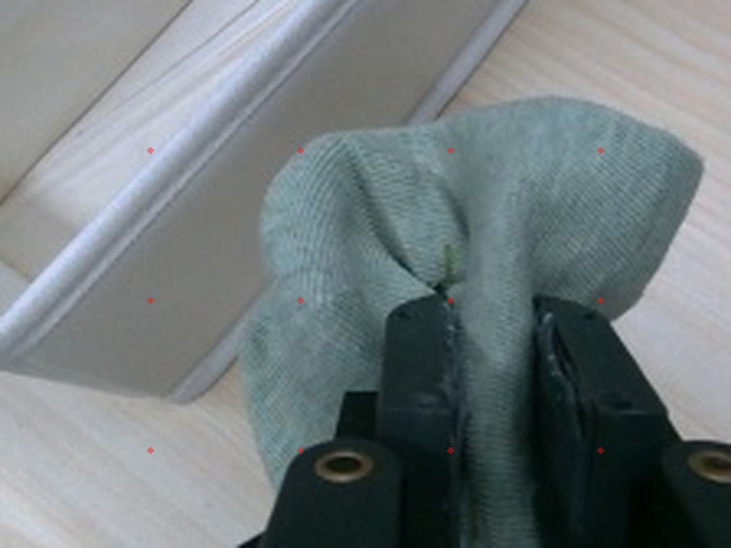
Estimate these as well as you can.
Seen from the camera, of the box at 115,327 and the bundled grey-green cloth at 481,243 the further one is the box.
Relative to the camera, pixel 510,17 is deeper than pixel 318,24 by 102 mm.
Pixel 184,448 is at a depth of 256 mm.
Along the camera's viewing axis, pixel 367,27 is 199 mm out.
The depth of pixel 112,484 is 255 mm.
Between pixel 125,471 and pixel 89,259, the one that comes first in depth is pixel 89,259.
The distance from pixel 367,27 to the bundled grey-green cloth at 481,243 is 112 mm.
